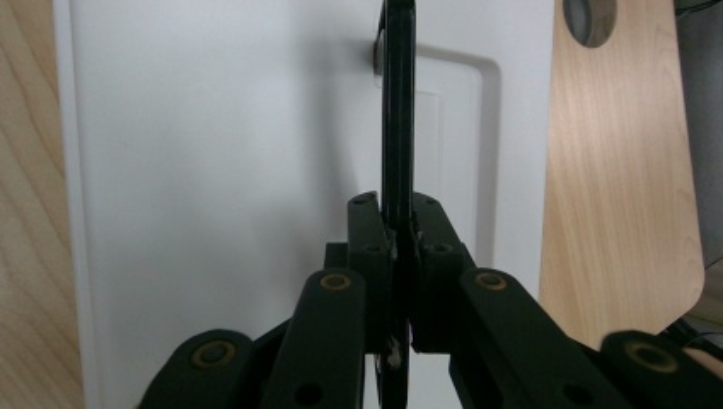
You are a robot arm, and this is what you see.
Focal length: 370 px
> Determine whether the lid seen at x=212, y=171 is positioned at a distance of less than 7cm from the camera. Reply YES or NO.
NO
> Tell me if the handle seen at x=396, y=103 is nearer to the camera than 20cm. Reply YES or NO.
YES
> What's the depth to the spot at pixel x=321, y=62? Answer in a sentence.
Its depth is about 16.9cm.
